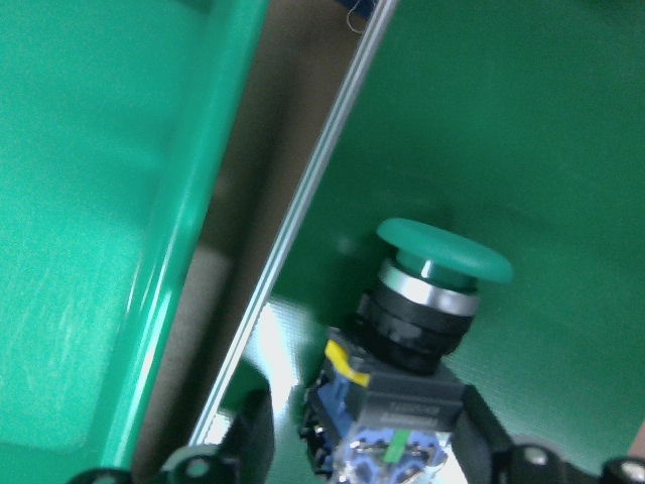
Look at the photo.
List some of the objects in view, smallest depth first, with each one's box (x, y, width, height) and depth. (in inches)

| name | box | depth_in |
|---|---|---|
| green plastic tray | [225, 0, 420, 484] | 5.8 |
| green plastic tray | [0, 0, 266, 484] | 7.3 |

